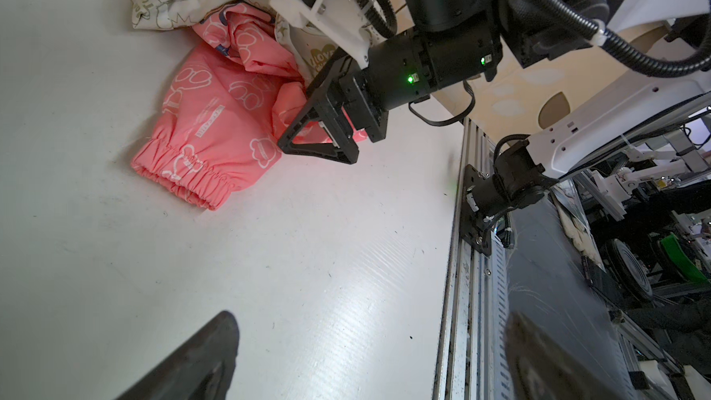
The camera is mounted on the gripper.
What does the arm have to do, in the gripper's frame, to bring its fingertips to the cloth at (233, 101), in centimeters?
Answer: left: 14.2, then up: 2.4, then forward: 22.3
